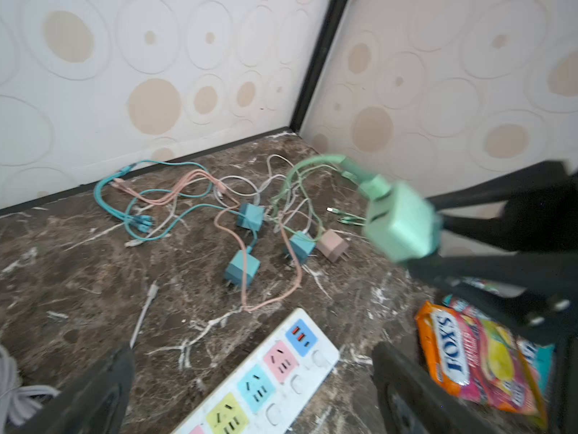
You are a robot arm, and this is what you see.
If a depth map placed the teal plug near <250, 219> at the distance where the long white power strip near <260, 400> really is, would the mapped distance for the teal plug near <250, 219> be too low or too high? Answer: too low
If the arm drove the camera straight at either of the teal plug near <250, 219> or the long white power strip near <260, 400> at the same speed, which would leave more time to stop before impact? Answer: the teal plug
